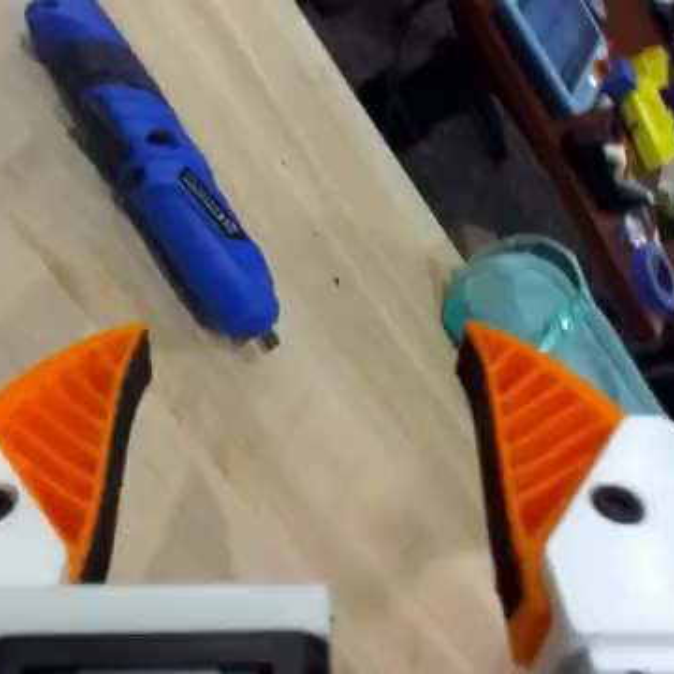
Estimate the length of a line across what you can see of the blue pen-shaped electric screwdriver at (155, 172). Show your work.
Actual span ≈ 2.8 cm
Edge pixels: (116, 198), (196, 146)
Span in the image = √((196 − 116)² + (198 − 146)²) = 95 px
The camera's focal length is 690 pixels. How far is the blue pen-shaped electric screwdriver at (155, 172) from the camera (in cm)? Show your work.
Distance = focal length × actual span ÷ span in the image = 690 × 2.8 ÷ 95 = 20.3 cm
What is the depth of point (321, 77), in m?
0.248
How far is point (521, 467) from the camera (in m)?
0.131
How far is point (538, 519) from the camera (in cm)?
12.0
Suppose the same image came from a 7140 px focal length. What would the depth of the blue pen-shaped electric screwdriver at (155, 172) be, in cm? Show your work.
Distance = focal length × actual span ÷ span in the image = 7140 × 2.8 ÷ 95 = 210.4 cm
